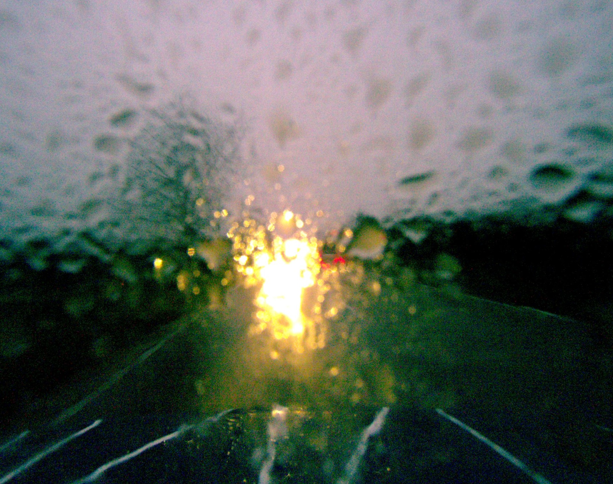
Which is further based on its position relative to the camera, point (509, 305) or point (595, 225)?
point (595, 225)

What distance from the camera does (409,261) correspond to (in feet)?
78.1

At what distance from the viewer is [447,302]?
31.0ft

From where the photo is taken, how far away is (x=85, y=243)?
12510 mm

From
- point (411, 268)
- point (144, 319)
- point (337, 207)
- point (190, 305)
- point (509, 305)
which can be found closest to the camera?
point (337, 207)

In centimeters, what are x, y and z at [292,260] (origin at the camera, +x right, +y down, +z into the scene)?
(-125, 150, 2479)

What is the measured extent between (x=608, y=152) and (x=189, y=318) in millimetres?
17150

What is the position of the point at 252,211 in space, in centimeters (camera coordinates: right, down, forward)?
(-1042, -567, 5747)

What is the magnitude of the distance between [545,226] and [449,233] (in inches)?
263

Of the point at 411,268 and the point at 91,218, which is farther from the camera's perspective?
the point at 411,268

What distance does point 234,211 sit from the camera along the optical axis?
30.8m

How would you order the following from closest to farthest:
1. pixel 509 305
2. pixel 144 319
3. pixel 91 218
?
pixel 144 319 → pixel 509 305 → pixel 91 218

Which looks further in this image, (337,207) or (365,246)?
(365,246)

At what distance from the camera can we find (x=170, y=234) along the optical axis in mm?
18584

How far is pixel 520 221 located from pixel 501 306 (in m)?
8.63

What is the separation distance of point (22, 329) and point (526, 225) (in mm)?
19938

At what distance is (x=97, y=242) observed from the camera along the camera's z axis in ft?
39.7

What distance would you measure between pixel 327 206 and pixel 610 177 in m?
13.6

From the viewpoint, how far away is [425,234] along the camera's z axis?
23.3 meters

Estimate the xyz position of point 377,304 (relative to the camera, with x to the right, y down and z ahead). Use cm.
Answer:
(210, 190, 936)

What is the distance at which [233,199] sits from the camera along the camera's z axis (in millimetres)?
30091

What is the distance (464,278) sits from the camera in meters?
15.6

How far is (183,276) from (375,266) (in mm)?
17534
